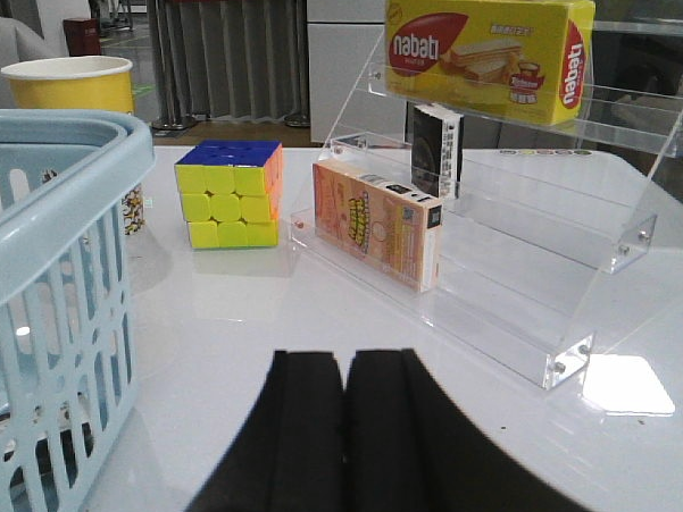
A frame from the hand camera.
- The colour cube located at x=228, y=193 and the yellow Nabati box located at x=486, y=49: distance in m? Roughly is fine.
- Estimated: 0.27 m.
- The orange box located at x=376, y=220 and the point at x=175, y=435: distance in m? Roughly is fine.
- Estimated: 0.25 m.
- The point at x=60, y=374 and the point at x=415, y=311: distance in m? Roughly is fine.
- Estimated: 0.29 m.
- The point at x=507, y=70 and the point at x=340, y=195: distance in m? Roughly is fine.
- Estimated: 0.18 m.
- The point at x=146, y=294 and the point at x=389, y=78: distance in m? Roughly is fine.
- Estimated: 0.32 m.
